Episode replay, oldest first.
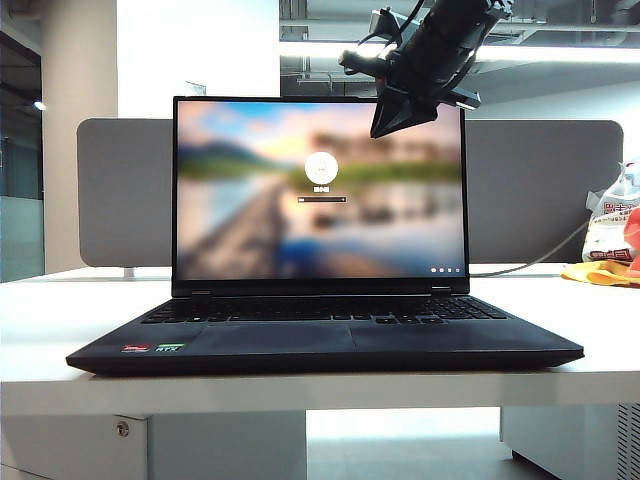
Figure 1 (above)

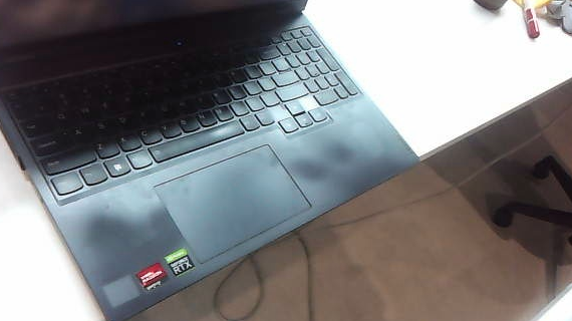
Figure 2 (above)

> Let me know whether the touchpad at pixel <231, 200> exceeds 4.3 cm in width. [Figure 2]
yes
